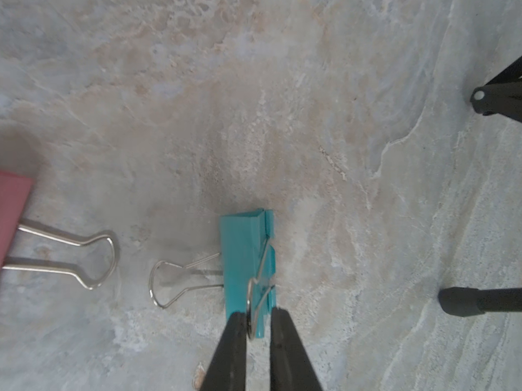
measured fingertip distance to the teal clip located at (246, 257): 4cm
